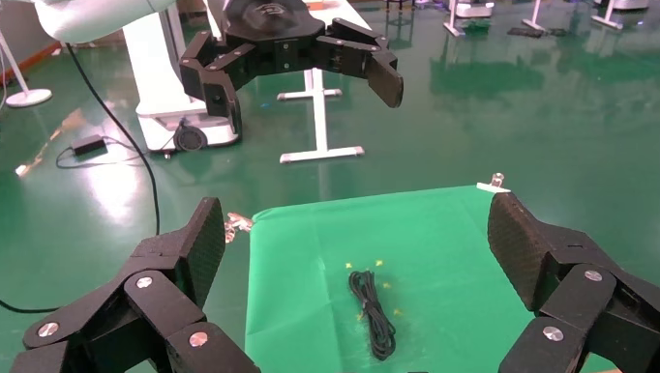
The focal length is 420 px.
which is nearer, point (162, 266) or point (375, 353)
point (162, 266)
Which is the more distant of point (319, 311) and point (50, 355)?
point (319, 311)
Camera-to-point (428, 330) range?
0.676 m
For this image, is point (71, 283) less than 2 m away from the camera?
yes
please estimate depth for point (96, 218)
1.574 m
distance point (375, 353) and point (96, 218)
1.333 m
